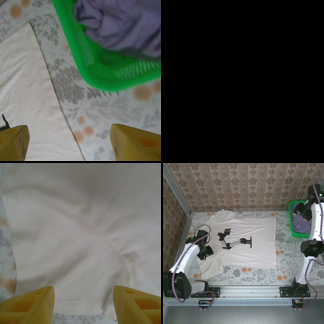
sideways alignment to the lavender t-shirt at pixel (127,23) ... 12.6 cm right
up/down move to align with the lavender t-shirt at pixel (127,23) (tool frame) ... 6.4 cm up
